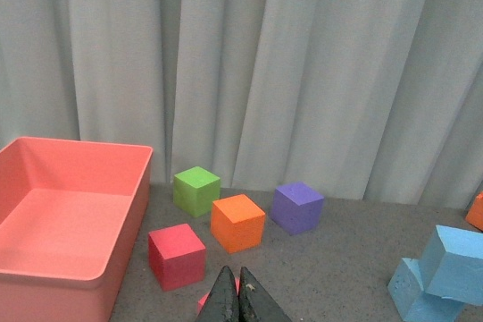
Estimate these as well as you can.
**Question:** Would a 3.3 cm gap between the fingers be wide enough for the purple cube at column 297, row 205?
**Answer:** No

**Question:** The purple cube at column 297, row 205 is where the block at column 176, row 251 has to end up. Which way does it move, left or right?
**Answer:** right

